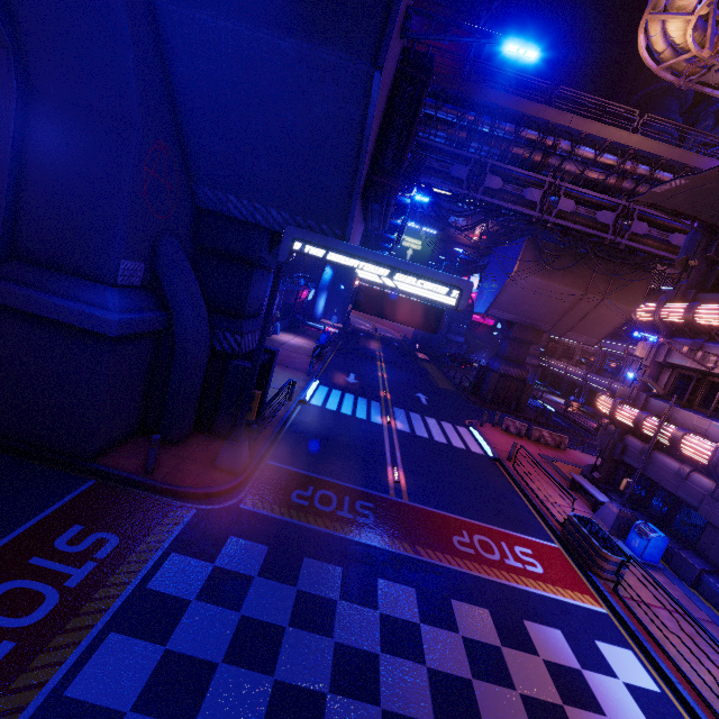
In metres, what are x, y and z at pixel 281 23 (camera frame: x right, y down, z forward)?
(-1.63, -7.00, 7.48)

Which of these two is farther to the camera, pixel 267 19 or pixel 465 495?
pixel 465 495

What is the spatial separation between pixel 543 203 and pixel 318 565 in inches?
970

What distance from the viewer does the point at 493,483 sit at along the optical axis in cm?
1590

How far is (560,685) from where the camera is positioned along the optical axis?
724 centimetres

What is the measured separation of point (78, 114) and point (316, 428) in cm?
1251

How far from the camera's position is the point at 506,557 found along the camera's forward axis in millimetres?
10875

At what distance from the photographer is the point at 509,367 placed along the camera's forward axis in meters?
32.1

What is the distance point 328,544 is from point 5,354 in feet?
30.5

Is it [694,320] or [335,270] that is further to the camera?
[335,270]

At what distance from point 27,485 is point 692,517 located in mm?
20707

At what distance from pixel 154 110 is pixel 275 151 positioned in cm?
285

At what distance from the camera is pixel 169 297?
33.8 feet

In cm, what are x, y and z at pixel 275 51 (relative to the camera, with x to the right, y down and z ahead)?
(-180, -663, 773)

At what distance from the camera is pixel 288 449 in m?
13.4

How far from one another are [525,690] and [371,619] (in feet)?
10.4

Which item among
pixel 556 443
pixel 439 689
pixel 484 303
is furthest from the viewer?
pixel 484 303

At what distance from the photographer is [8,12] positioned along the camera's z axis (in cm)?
733

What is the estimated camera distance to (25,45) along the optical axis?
25.2 ft

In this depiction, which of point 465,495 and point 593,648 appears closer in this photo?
point 593,648

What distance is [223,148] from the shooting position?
975 cm

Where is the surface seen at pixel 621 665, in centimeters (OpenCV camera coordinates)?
(598, 698, 820)

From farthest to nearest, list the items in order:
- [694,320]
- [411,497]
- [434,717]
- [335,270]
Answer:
1. [335,270]
2. [694,320]
3. [411,497]
4. [434,717]
